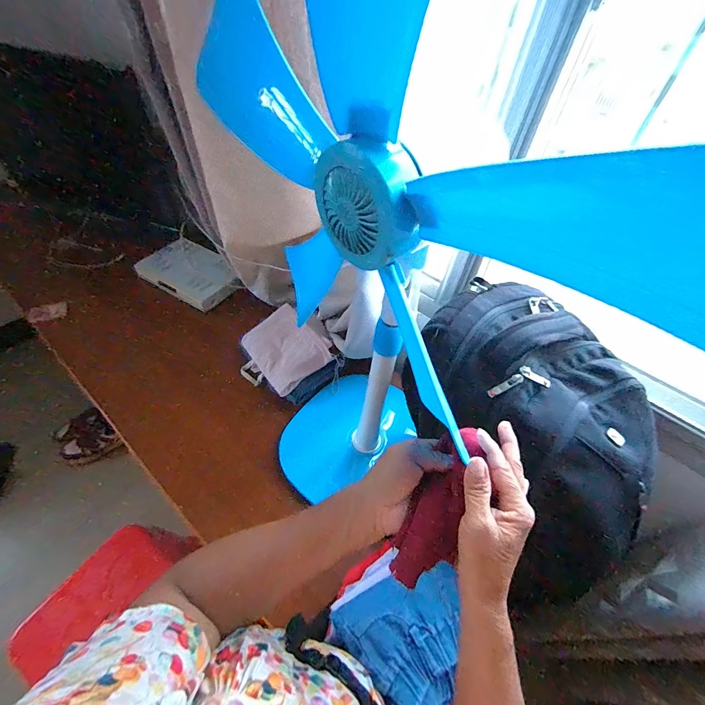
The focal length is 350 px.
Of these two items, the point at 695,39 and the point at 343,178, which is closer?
the point at 343,178

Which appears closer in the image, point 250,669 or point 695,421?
point 250,669

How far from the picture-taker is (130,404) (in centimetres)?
89.2

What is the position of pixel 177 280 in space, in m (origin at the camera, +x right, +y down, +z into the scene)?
(-0.482, -0.199, 0.974)

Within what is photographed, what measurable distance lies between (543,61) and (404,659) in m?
0.740

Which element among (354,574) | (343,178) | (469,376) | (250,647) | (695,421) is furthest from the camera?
(695,421)

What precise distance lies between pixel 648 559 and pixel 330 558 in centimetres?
68.0

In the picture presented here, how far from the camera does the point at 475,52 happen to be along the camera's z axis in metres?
0.523

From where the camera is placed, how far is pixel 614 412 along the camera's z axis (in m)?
0.457

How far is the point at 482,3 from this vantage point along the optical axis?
486mm

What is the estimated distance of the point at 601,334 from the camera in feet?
2.788

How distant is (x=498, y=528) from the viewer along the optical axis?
286 millimetres

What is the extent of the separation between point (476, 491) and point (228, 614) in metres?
0.244

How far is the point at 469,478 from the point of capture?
30.5 centimetres

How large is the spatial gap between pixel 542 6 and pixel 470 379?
42.7cm

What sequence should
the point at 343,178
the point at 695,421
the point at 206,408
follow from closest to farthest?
1. the point at 343,178
2. the point at 695,421
3. the point at 206,408

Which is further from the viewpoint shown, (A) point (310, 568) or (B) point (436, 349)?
(B) point (436, 349)

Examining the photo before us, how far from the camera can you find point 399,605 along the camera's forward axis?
1.545 ft

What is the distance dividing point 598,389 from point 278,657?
47.0cm

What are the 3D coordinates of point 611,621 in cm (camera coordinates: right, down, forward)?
(50.4, 52.2, 68.8)

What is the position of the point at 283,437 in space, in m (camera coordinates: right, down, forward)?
(-0.140, 0.173, 0.725)

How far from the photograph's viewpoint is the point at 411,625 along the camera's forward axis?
45.9cm

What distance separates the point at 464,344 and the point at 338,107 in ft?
1.056
